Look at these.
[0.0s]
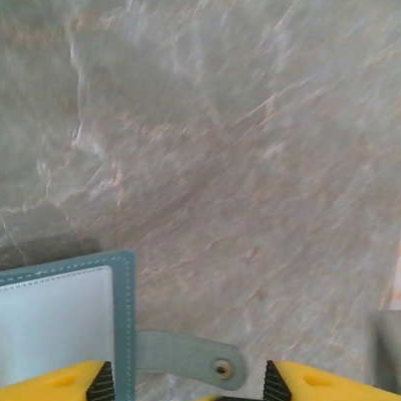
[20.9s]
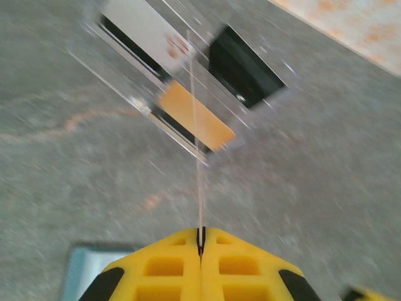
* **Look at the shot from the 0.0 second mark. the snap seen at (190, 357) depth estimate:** 18.6 cm
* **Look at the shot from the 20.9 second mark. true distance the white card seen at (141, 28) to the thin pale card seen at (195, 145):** 13.3 cm
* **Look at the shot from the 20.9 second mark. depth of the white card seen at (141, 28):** 23.0 cm
